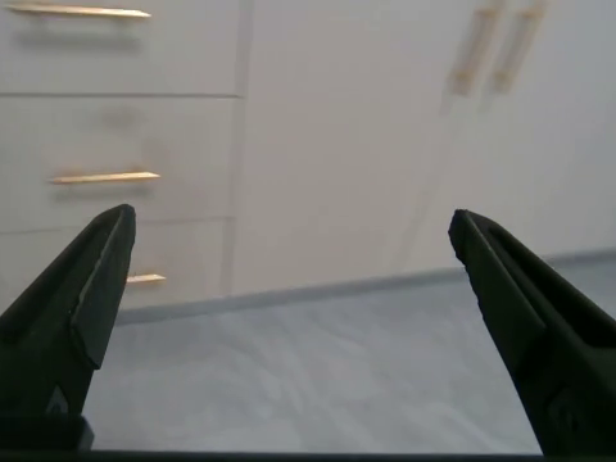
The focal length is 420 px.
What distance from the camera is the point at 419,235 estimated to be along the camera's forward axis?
0.99m

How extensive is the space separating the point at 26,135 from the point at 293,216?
1.523 ft

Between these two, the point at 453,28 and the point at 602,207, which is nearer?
the point at 453,28

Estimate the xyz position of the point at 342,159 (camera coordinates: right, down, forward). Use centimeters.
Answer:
(5.9, -13.0, 76.7)

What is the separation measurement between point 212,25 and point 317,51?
16.0 cm

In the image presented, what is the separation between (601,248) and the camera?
1324 mm

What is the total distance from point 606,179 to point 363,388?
0.78 meters

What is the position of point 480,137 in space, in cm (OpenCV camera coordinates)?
(33.5, -18.3, 85.4)

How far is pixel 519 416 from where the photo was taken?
958mm

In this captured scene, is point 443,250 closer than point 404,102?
No

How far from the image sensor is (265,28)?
22.49 inches

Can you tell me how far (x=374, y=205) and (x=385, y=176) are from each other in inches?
2.79

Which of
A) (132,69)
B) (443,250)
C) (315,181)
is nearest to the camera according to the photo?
(132,69)

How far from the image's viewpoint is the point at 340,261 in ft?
3.13

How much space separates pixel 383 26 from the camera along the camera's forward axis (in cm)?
63.0

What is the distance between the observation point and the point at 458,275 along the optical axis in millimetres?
1221

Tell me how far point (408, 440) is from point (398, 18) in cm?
76.6

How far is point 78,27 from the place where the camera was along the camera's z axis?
1.603 feet

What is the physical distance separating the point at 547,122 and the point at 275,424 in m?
0.81

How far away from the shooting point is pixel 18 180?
57.8 centimetres

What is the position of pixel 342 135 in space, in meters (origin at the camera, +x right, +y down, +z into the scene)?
(0.057, -0.166, 0.733)

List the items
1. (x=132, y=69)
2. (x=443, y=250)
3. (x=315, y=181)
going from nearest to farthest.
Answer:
(x=132, y=69), (x=315, y=181), (x=443, y=250)
